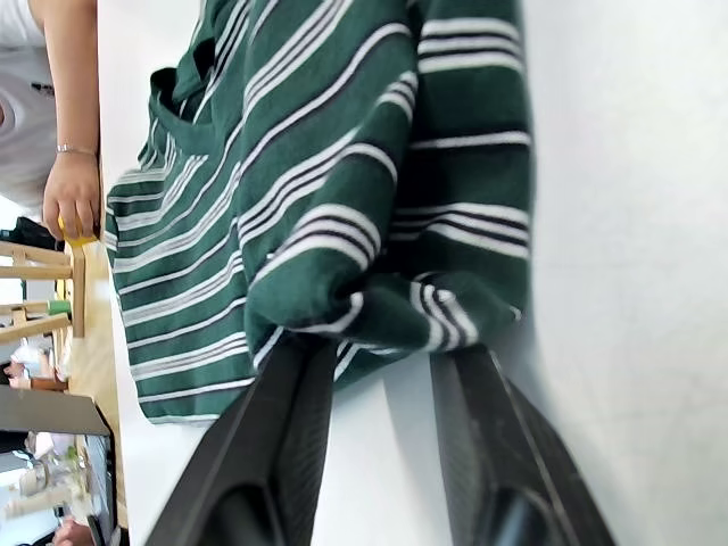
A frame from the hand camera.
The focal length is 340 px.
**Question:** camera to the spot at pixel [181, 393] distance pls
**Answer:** The camera is separated from the spot at pixel [181, 393] by 22.2 cm.

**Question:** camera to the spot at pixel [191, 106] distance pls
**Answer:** The camera is separated from the spot at pixel [191, 106] by 22.2 cm.

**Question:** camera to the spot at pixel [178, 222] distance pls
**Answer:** The camera is separated from the spot at pixel [178, 222] by 24.1 cm.

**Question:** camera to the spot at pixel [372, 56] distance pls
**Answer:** The camera is separated from the spot at pixel [372, 56] by 9.4 cm.

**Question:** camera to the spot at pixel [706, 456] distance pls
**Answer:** The camera is separated from the spot at pixel [706, 456] by 6.1 cm.

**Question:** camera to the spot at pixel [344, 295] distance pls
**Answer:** The camera is separated from the spot at pixel [344, 295] by 7.0 cm.

